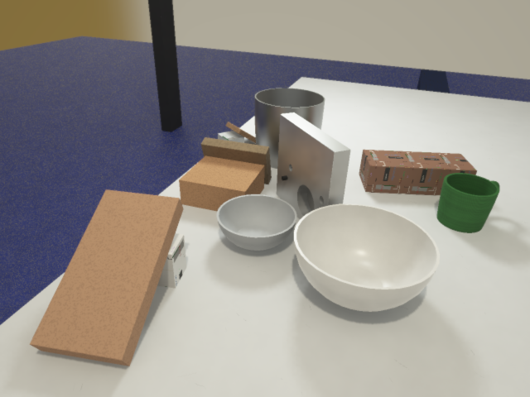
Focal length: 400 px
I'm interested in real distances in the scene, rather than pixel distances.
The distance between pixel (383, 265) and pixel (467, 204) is 17.1 centimetres.
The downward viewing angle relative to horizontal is 30 degrees.
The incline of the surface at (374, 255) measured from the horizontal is 42 degrees.
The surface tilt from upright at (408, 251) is 27 degrees.
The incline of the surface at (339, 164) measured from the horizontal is 90 degrees.
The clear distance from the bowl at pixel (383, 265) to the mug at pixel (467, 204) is 13.0 centimetres.
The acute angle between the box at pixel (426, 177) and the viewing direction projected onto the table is 89 degrees.
